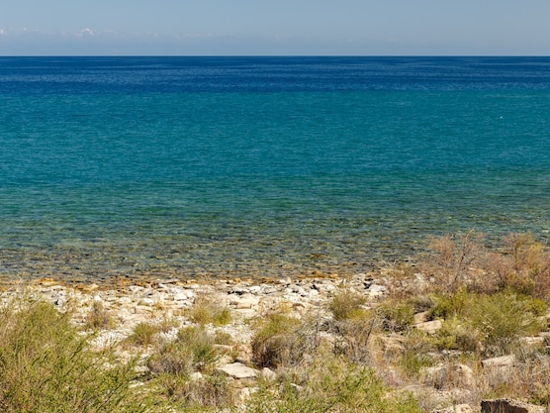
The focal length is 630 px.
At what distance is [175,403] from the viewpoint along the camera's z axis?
6378mm

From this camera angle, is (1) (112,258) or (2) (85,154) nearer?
(1) (112,258)

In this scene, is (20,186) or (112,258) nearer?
(112,258)

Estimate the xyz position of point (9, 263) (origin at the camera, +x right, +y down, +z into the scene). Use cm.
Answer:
(-658, 142, 1554)

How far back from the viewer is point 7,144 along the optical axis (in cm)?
3768

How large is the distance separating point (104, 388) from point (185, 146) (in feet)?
109

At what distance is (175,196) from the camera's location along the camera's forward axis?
23658 mm

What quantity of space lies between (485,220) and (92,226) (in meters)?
12.3

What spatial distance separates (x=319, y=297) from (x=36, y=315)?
6.92m

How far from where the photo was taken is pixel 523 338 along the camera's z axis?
930 centimetres

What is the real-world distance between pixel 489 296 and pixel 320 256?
19.3 feet

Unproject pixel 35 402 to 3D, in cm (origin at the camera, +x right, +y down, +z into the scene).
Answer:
(-204, 167, 534)

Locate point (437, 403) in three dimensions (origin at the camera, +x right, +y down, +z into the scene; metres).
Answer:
(1.77, 2.14, 6.89)

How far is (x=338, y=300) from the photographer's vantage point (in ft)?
37.1

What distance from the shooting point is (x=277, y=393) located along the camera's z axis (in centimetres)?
719

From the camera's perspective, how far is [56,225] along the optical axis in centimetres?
1914

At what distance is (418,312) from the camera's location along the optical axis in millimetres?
11456

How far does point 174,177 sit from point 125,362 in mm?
19497

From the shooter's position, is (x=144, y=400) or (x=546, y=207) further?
(x=546, y=207)

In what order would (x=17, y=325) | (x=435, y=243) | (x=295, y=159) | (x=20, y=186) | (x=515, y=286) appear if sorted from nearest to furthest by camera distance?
(x=17, y=325) < (x=515, y=286) < (x=435, y=243) < (x=20, y=186) < (x=295, y=159)

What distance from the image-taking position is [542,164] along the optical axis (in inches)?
1240

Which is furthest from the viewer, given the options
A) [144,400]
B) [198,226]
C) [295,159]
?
[295,159]

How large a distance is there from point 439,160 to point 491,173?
4.49m
